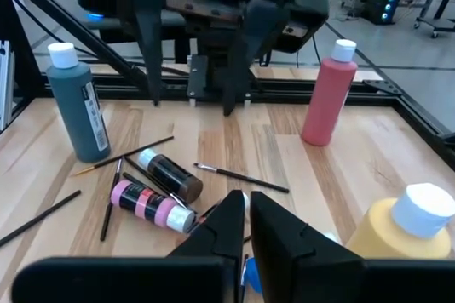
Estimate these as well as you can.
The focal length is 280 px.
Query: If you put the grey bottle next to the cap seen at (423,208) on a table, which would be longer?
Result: The grey bottle.
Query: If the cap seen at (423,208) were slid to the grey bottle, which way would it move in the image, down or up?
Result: Up.
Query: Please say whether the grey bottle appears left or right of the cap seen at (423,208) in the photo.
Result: Left.
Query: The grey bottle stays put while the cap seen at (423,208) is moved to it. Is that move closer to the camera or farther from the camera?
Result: Farther.
